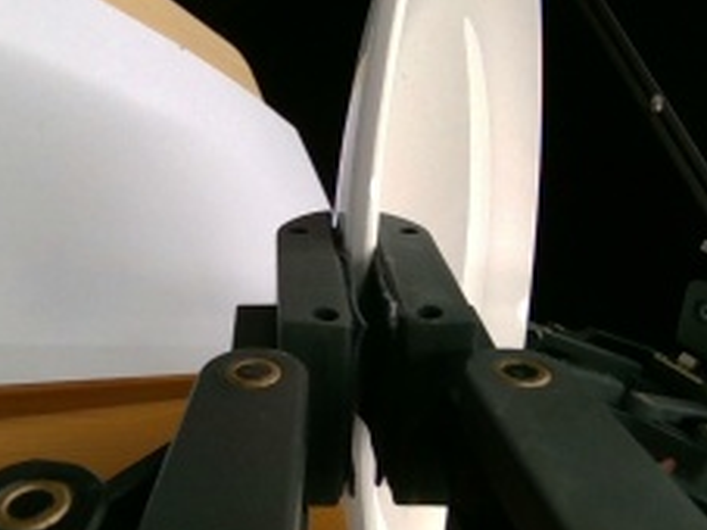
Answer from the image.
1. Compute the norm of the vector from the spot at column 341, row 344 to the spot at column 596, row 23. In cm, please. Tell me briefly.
Roughly 112.5 centimetres in a straight line.
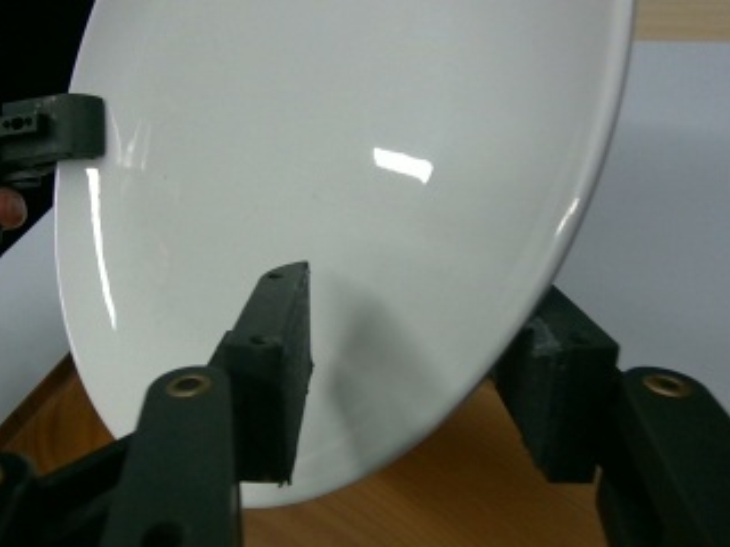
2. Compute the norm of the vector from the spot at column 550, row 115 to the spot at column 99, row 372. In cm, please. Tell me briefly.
Roughly 16.3 centimetres in a straight line.
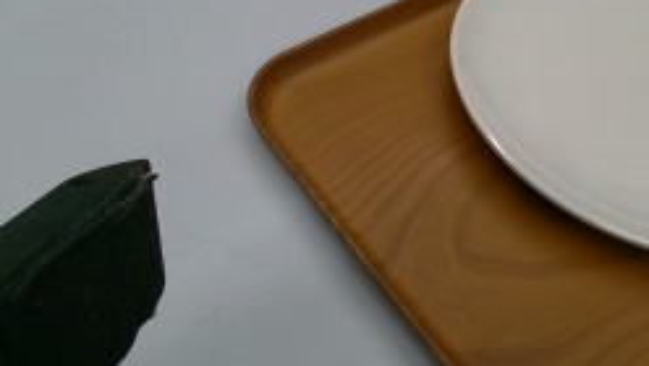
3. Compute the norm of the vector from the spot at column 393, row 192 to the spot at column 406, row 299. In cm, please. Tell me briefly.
Roughly 4.8 centimetres in a straight line.
